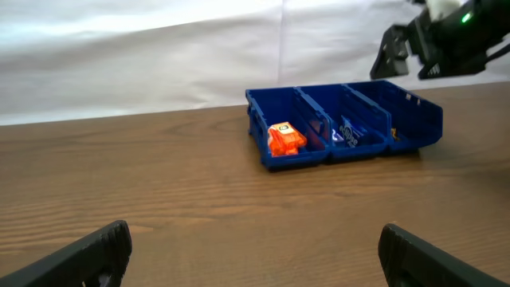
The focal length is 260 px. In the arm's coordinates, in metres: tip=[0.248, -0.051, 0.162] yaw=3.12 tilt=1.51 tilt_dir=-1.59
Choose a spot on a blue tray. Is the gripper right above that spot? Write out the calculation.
Blue tray: pixel (305, 102)
Spot straight below the gripper: below the image
Error right in the image ≈ 0.073 m
Error up in the image ≈ 0.354 m
Image right, in the arm's axes = (cos(yaw), sin(yaw)) = (cos(3.12), sin(3.12)) = (-1.000, 0.022)
Image up, in the arm's axes = (-sin(yaw), cos(yaw)) = (-0.022, -1.000)
Move = error right × image right + error up × image up = 0.073 × (-1.000, 0.022) + 0.354 × (-0.022, -1.000) = (-0.081, -0.352) m
Goal = tip + move = (0.248, -0.051) + (-0.081, -0.352) = (0.167, -0.403) m
Length of the move = √((-0.081)² + (-0.352)²) = 0.361 m
Lined up (within 0.02 m)? 0.361 ≥ 0.02, so no
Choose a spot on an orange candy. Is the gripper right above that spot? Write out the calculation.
Orange candy: pixel (285, 140)
Spot straight below the gripper: below the image
Error right in the image ≈ 0.040 m
Error up in the image ≈ 0.293 m
Image right, in the arm's axes = (cos(yaw), sin(yaw)) = (cos(3.12), sin(3.12)) = (-1.000, 0.022)
Image up, in the arm's axes = (-sin(yaw), cos(yaw)) = (-0.022, -1.000)
Move = error right × image right + error up × image up = 0.040 × (-1.000, 0.022) + 0.293 × (-0.022, -1.000) = (-0.046, -0.292) m
Goal = tip + move = (0.248, -0.051) + (-0.046, -0.292) = (0.202, -0.343) m
Length of the move = √((-0.046)² + (-0.292)²) = 0.296 m
Lined up (within 0.02 m)? 0.296 ≥ 0.02, so no
